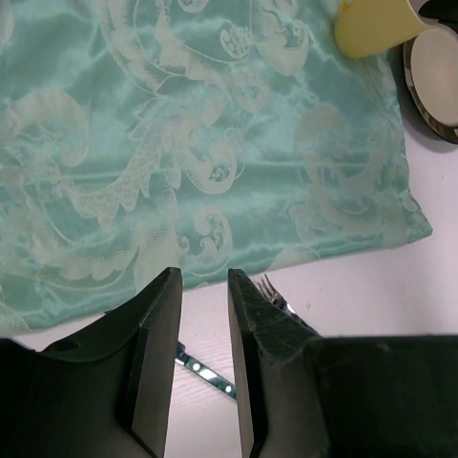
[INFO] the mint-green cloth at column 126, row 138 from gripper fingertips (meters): 0.256
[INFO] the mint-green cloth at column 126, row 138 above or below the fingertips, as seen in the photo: above
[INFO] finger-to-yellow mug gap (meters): 0.438
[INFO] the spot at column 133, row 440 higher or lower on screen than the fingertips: lower
